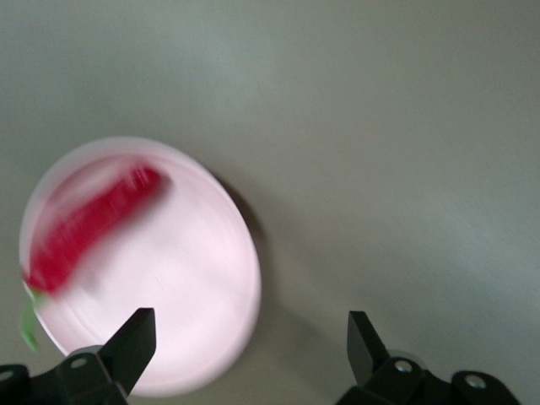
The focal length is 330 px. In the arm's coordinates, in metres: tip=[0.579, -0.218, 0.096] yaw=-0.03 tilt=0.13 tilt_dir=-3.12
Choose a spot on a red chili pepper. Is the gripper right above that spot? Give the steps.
Red chili pepper: at (89, 226)
Going straight down, the gripper lands at: (275, 271)
Gap right in the picture ≈ -0.139 m
Gap up in the picture ≈ 0.041 m
Picture right, in the arm's axes = (cos(yaw), sin(yaw)) = (cos(-0.03), sin(-0.03)) = (1.000, -0.030)
Picture up, in the arm's axes = (-sin(yaw), cos(yaw)) = (0.030, 1.000)
Move = gap right × picture right + gap up × picture up = -0.139 × (1.000, -0.030) + 0.041 × (0.030, 1.000) = (-0.138, 0.045) m
New position = tip + move = (0.579, -0.218) + (-0.138, 0.045) = (0.441, -0.173) m
Distance to move = √((-0.138)² + 0.045²) = 0.145 m
Lined up (within 0.02 m)? 0.145 ≥ 0.02, so no
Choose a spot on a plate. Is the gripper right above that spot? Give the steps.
Plate: at (181, 279)
Going straight down, the gripper lands at: (275, 271)
Gap right in the picture ≈ -0.077 m
Gap up in the picture ≈ -0.007 m
Picture right, in the arm's axes = (cos(yaw), sin(yaw)) = (cos(-0.03), sin(-0.03)) = (1.000, -0.030)
Picture up, in the arm's axes = (-sin(yaw), cos(yaw)) = (0.030, 1.000)
Move = gap right × picture right + gap up × picture up = -0.077 × (1.000, -0.030) + (-0.007) × (0.030, 1.000) = (-0.077, -0.005) m
New position = tip + move = (0.579, -0.218) + (-0.077, -0.005) = (0.502, -0.223) m
Distance to move = √((-0.077)² + (-0.005)²) = 0.077 m
Lined up (within 0.02 m)? 0.077 ≥ 0.02, so no
